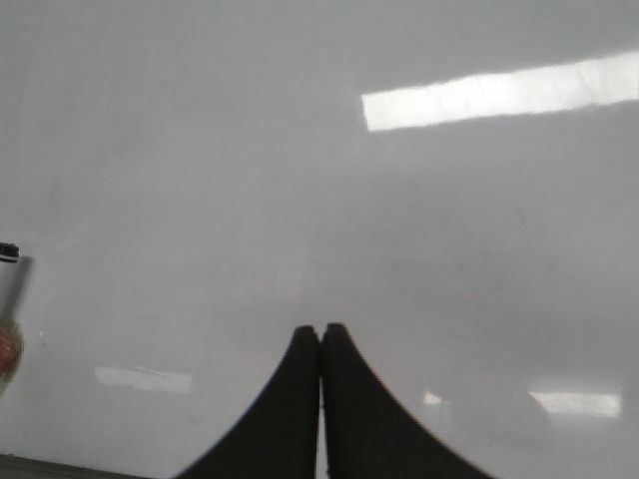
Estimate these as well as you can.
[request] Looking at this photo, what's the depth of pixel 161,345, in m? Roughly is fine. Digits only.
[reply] 0.29
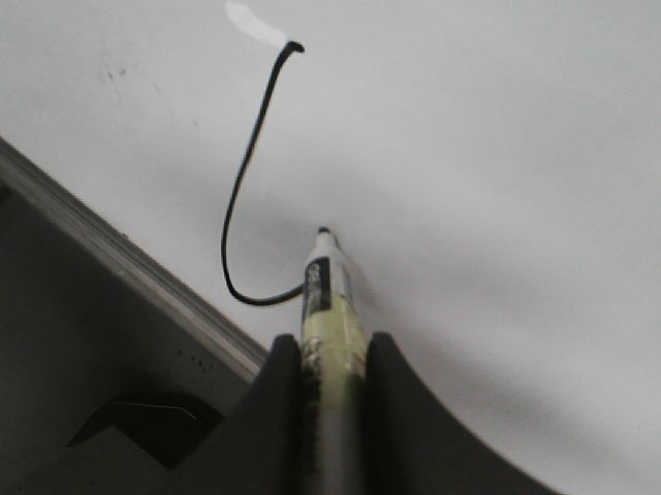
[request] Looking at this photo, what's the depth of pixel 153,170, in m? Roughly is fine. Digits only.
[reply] 0.22
